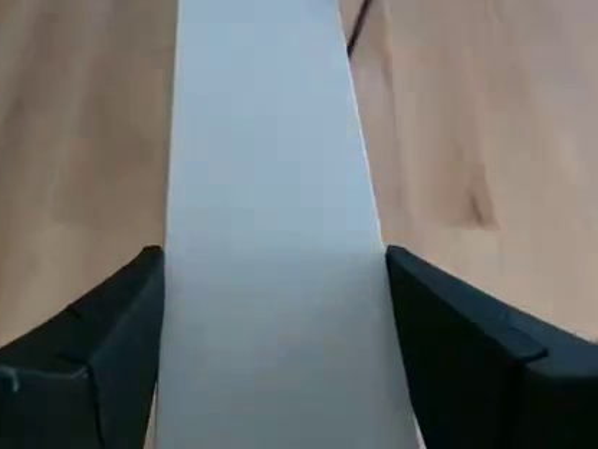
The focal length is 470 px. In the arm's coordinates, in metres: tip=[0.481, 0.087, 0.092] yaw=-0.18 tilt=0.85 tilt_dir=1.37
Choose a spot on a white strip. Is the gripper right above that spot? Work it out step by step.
White strip: at (283, 372)
Where the gripper would land: (277, 271)
Gap right in the image ≈ -0.001 m
Gap up in the image ≈ -0.024 m
Image right, in the arm's axes = (cos(yaw), sin(yaw)) = (cos(-0.18), sin(-0.18)) = (0.984, -0.179)
Image up, in the arm's axes = (-sin(yaw), cos(yaw)) = (0.179, 0.984)
Move = gap right × image right + gap up × image up = -0.001 × (0.984, -0.179) + (-0.024) × (0.179, 0.984) = (-0.005, -0.023) m
Target = tip + move = (0.481, 0.087) + (-0.005, -0.023) = (0.476, 0.064) m
Distance to move = √((-0.005)² + (-0.023)²) = 0.024 m
Lined up (within 0.02 m)? 0.024 ≥ 0.02, so no
